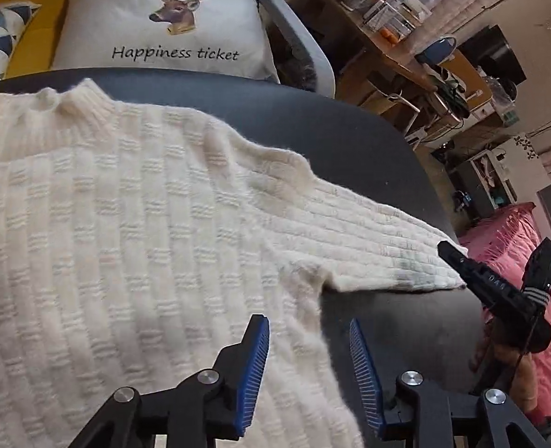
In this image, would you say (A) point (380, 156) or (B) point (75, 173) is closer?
(B) point (75, 173)

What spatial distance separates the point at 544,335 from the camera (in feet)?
0.579

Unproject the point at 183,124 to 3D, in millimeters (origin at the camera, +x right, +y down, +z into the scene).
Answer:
(-88, -94, 250)

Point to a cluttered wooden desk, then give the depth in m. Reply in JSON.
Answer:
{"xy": [383, 42], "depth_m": 0.873}

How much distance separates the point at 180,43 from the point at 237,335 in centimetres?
56.1

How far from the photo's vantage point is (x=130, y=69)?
0.266 m

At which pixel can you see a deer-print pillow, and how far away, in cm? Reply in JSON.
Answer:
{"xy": [160, 32], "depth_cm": 44.6}

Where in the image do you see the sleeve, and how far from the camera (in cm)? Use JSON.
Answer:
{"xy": [378, 241], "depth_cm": 33.9}

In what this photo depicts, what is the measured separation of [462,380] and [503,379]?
0.157m

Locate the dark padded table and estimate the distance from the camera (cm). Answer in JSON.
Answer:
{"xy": [355, 139], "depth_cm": 43.4}

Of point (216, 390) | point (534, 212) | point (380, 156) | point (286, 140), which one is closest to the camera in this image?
point (216, 390)

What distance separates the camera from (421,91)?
1.107m

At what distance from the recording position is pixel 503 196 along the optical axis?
6.272 ft

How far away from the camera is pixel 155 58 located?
46.8 centimetres

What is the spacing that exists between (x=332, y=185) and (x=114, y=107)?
0.254 metres

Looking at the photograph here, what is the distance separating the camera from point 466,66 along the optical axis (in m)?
1.420

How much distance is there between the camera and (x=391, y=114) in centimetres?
121.7

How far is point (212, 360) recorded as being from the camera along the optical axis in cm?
17.8

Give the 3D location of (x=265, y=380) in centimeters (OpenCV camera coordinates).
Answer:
(-1.0, 11.3, 18.6)

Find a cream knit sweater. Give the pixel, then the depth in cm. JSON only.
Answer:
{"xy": [100, 223], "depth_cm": 17.8}

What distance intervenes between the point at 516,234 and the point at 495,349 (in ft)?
4.374

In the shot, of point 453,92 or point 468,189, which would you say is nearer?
point 453,92

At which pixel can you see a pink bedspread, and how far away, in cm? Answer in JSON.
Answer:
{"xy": [522, 255], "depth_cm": 85.5}
